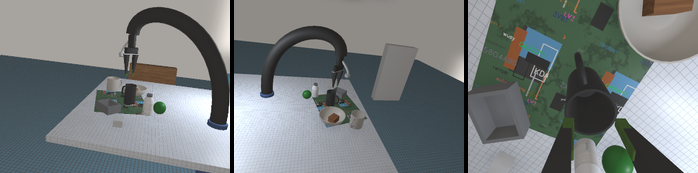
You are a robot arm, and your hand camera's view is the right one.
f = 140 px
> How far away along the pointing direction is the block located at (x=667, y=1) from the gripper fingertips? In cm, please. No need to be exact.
~11 cm
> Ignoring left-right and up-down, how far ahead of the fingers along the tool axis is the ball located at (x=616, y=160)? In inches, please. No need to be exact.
~5 in
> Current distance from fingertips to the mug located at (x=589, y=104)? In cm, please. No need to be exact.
~13 cm
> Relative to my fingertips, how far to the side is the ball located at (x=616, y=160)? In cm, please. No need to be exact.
right 7 cm
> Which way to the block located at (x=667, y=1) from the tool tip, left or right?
right
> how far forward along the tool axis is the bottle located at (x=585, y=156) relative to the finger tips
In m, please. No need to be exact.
~0.12 m
